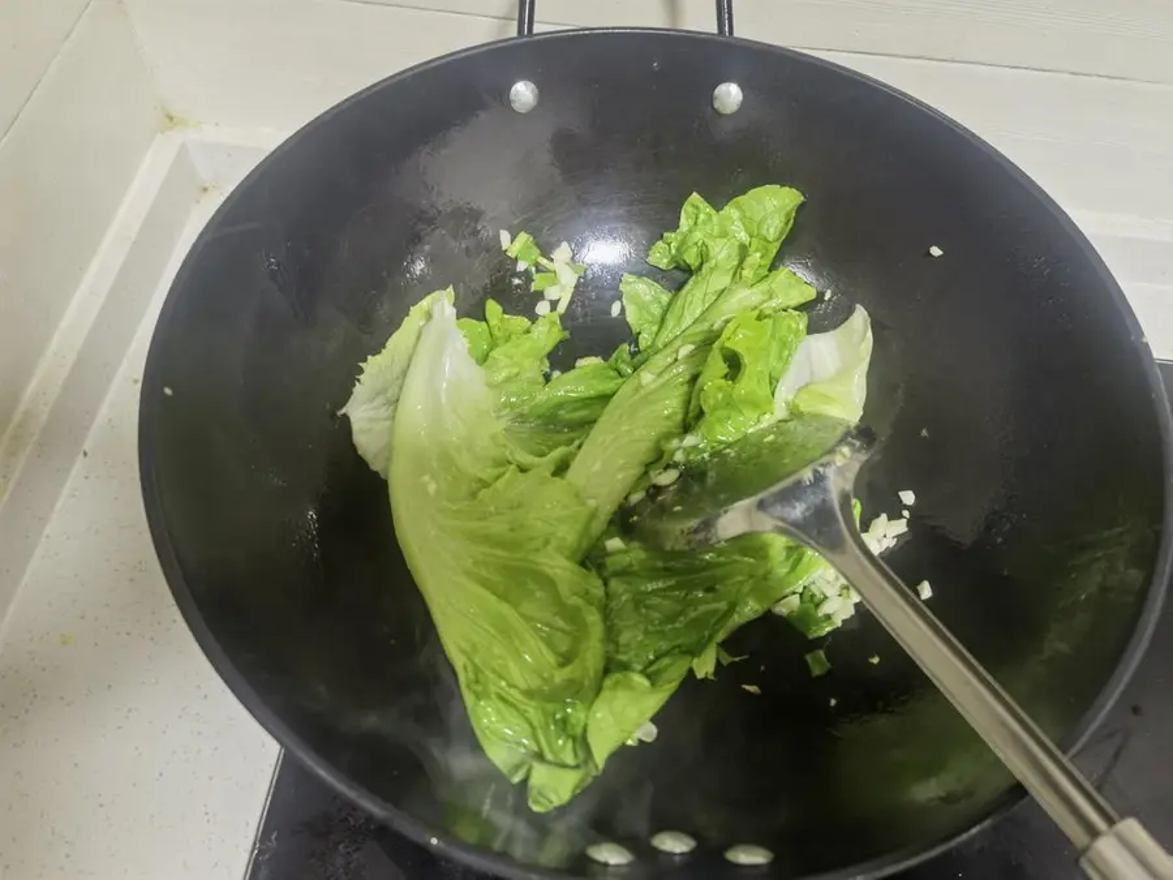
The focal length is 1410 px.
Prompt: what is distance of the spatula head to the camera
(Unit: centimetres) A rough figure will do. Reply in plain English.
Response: Close to 49 centimetres.

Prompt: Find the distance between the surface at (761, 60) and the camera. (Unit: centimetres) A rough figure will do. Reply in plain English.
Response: I'd estimate 52 centimetres.

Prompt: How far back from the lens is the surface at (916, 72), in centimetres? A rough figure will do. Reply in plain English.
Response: Somewhere near 57 centimetres.

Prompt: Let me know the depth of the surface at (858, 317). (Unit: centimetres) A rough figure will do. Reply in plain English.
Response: 55 centimetres.

